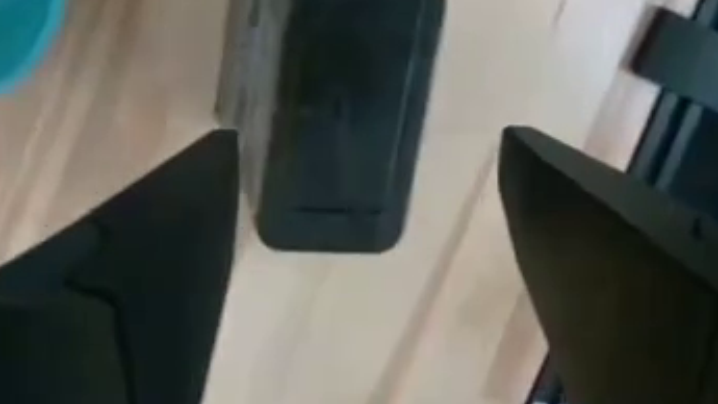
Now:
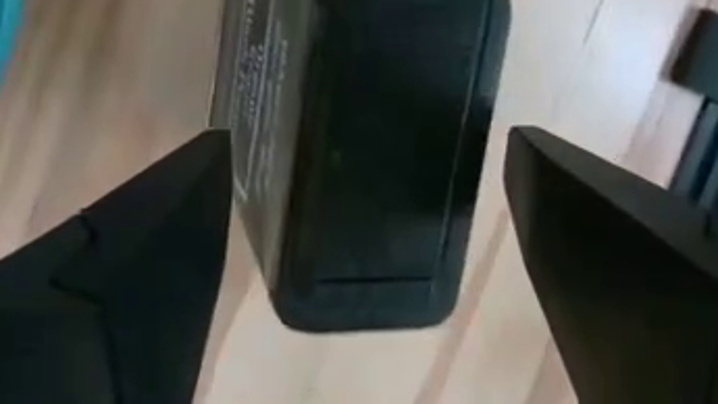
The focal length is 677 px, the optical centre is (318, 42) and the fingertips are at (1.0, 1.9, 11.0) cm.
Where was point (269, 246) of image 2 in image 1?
[255, 183]
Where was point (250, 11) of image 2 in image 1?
[249, 0]
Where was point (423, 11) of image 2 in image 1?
[373, 4]
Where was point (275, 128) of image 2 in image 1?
[262, 93]
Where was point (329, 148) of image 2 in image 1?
[298, 105]
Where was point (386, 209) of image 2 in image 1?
[344, 151]
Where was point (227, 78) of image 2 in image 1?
[232, 56]
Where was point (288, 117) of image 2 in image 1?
[271, 85]
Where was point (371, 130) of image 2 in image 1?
[332, 93]
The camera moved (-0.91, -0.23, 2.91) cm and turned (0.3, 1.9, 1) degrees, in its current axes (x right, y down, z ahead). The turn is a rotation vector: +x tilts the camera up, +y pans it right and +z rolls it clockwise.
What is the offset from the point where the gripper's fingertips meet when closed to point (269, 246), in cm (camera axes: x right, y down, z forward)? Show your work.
In image 1: (255, 183)
Lens distortion: small
With the camera's turn undone = (255, 183) rotated by (-0.3, -1.9, -1) degrees = (235, 188)
Parallax in y = 188 - 246 = -58 px
Pixels from centre = 188 - 42 = 146 px
Depth = (focal length * move down - pixels from centre * move ahead) / parallax = (677 * (-0.23) - 146 * 2.91) / (-58) = (-155.71 - 424.86) / (-58) = -580.57 / (-58) = 10.0 cm
Right of the camera = (x - centre x) * depth / focal length = (269 - 318) * 10.0 / 677 = -0.7 cm
Down from the camera = (y - centre y) * depth / focal length = (246 - 42) * 10.0 / 677 = 3.0 cm
From the fingertips = (right, down, depth) - fingertips = (-0.7, 3.0, 10.0) - (1.0, 1.9, 11.0) = (-1.7, 1.1, -1.0) cm
Between the fingers? yes
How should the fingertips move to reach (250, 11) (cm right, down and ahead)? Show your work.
In image 1: (249, 0)
Lens distortion: small
With the camera's turn undone = (249, 0) rotated by (-0.3, -1.9, -1) degrees = (226, 5)
Parallax in x = 226 - 250 = -24 px
Pixels from centre = 226 - 318 = -92 px
Depth = (focal length * move right - pixels from centre * move ahead) / parallax = (677 * (-0.91) - (-92) * 2.91) / (-24) = (-616.07 - (-267.72)) / (-24) = -348.35 / (-24) = 14.5 cm
Right of the camera = (x - centre x) * depth / focal length = (250 - 318) * 14.5 / 677 = -1.5 cm
Down from the camera = (y - centre y) * depth / focal length = (11 - 42) * 14.5 / 677 = -0.7 cm
From the fingertips = (right, down, depth) - fingertips = (-1.5, -0.7, 14.5) - (1.0, 1.9, 11.0) = (-2.5, -2.6, 3.5) cm
Between the fingers? no
